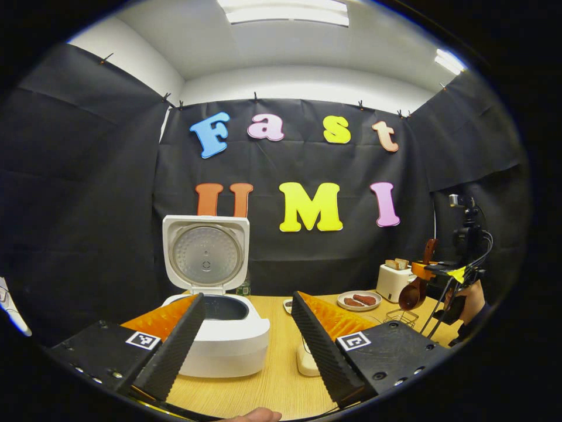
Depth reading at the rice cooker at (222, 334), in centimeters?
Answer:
20.9 centimetres from the camera.
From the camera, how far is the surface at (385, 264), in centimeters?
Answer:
The camera is 71.1 centimetres from the surface at (385, 264).
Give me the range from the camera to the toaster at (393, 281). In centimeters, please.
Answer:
I'd estimate 58.8 centimetres.
